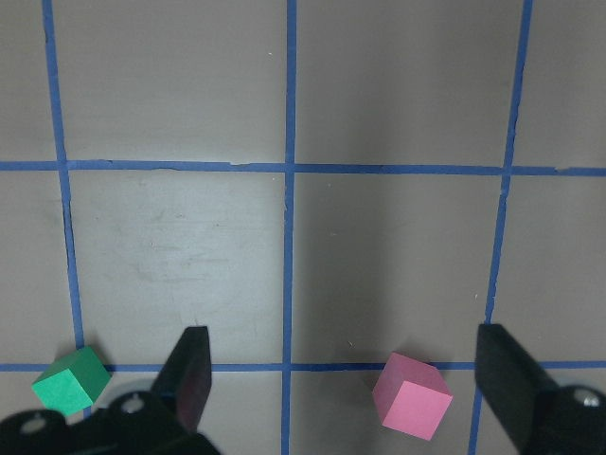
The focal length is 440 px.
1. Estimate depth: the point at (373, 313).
0.515 m
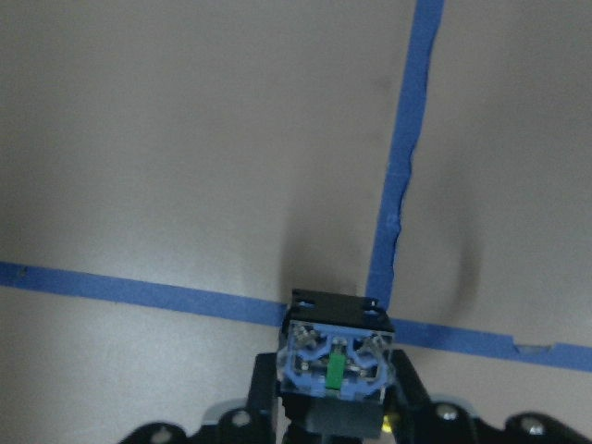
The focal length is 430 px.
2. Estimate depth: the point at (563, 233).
0.160 m
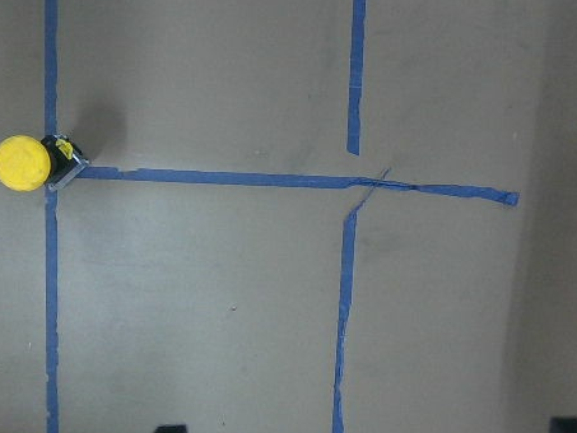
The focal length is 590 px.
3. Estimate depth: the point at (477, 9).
0.454 m
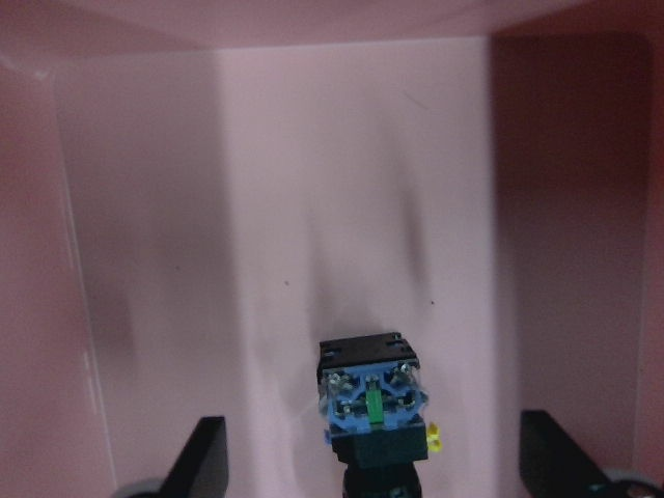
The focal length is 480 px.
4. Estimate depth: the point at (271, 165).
0.175 m
